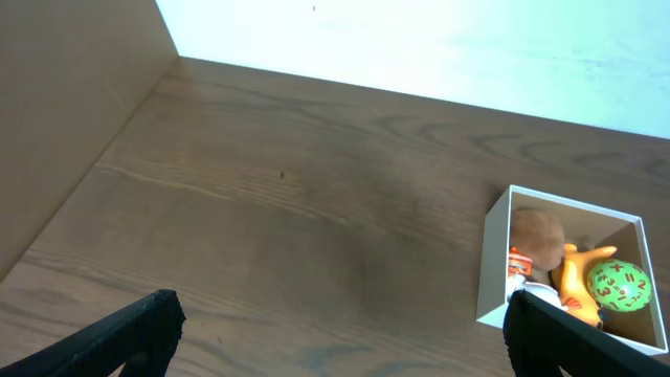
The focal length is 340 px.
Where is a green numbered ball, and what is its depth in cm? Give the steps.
Position in the image: (618, 283)
Edge pixels: (613, 309), (625, 262)
Apparent size = √((625 - 613)² + (309 - 262)²) = 49 px
Physical size ≈ 6.1 cm
Depth = focal length × physical size / apparent size = 340 × 6.1 / 49 = 42.3 cm
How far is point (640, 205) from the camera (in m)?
0.613
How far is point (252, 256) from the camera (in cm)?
55.4
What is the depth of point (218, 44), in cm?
77.4
